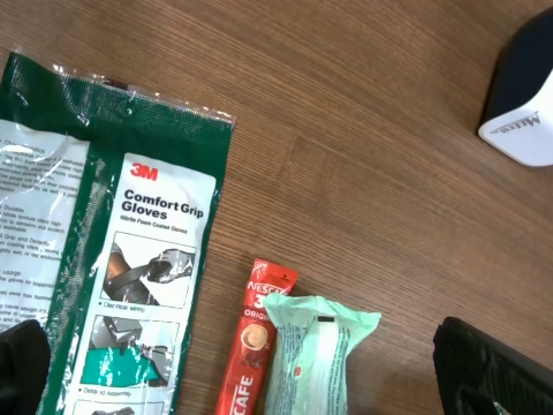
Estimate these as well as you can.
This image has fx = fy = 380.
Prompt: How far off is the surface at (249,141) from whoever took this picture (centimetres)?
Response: 26.1 cm, roughly.

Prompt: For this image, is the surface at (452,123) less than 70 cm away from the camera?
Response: yes

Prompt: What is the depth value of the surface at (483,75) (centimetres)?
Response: Looks like 36.1 cm.

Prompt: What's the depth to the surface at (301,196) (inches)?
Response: The camera is 10.9 in from the surface at (301,196).

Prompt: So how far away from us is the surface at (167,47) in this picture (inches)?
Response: Its depth is about 9.5 in.

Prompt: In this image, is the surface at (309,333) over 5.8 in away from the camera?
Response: yes

